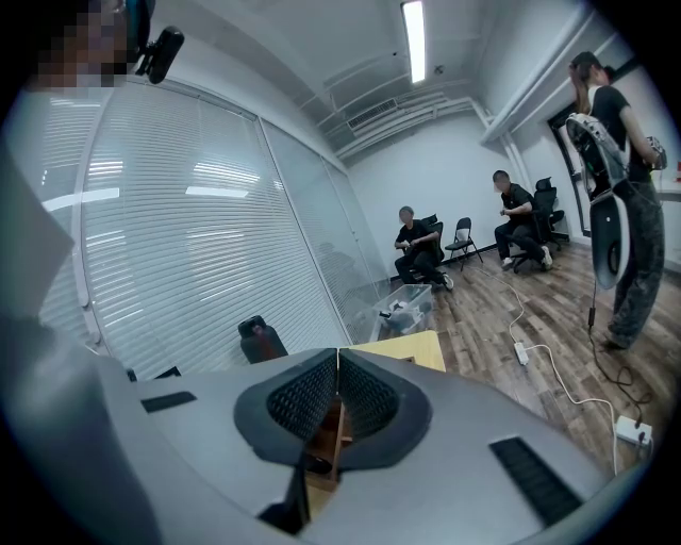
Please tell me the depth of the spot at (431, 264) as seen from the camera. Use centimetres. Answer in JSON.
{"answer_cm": 202.2}
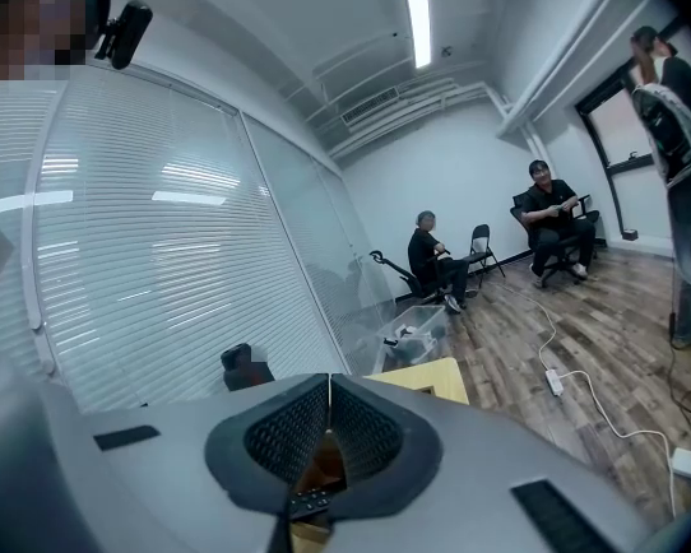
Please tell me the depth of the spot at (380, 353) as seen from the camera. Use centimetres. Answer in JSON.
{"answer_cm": 170.9}
